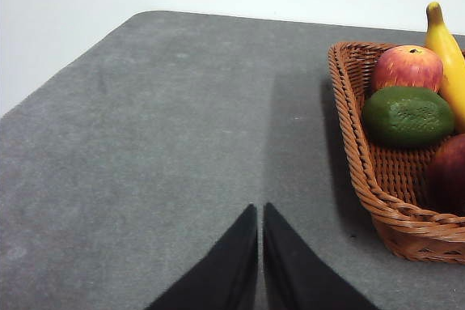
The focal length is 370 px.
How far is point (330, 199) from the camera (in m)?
0.298
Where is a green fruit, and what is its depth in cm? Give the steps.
Location: (403, 117)
Opposite edges: (408, 87), (408, 147)
Span in the image = 147 - 87 = 60 px
True span ~ 5.5 cm
Depth = focal length * true span / span in the image = 370 * 5.5 / 60 = 33.9 cm
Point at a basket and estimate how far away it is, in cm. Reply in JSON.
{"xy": [388, 182], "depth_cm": 30.7}
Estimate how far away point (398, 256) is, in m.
0.252
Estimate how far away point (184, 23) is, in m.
0.662
